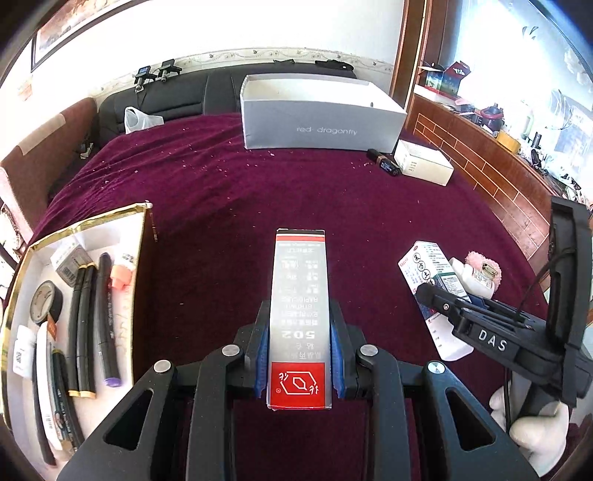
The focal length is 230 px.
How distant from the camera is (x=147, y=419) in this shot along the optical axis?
1.56 inches

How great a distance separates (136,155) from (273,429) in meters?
0.503

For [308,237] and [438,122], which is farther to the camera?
[438,122]

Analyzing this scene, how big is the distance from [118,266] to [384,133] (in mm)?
446

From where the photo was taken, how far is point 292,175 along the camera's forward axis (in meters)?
0.318

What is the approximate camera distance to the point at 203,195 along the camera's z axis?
274mm

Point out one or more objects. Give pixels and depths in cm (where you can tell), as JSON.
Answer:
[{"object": "gold-rimmed tray", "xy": [22, 266]}, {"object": "brick-pattern counter", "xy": [482, 163], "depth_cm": 65.8}, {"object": "dark sofa", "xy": [167, 96], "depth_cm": 93.7}, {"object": "small dark box", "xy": [386, 165], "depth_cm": 34.8}, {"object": "white carton", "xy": [423, 163], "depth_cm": 33.2}]

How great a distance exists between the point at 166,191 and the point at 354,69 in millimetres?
1644

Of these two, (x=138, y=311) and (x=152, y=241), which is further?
(x=152, y=241)

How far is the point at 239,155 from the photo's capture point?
13.66 inches

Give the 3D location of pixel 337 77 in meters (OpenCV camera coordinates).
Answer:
(0.091, -0.395, 0.402)

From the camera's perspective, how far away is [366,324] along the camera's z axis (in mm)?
179

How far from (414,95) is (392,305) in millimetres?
1400

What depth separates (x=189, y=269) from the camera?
0.200 m

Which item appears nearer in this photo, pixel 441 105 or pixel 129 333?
pixel 129 333

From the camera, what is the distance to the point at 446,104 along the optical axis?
80.3 cm

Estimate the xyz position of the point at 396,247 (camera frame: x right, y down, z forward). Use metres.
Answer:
(0.111, -0.004, 0.239)

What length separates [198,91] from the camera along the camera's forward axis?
980 mm
